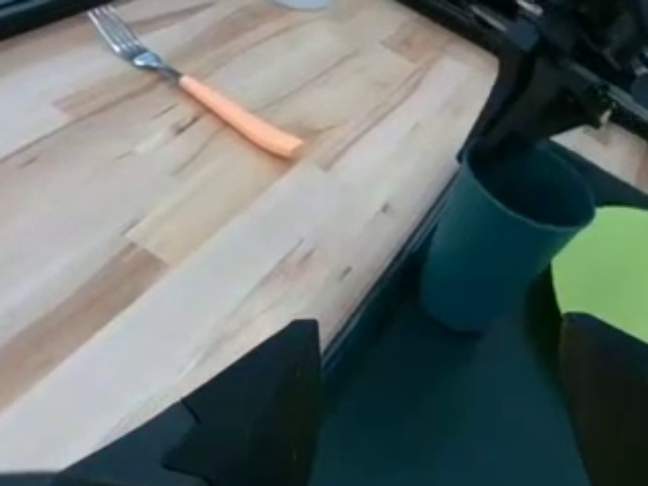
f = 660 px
Which side of the dark cup would you tap to send it away from the middle of the picture, left or right?
A) right
B) left
Answer:
B
Which side should I shove the dark cup from, left or right, so it slides out of the frame across the closer side edge?
A) left
B) right
Answer:
A
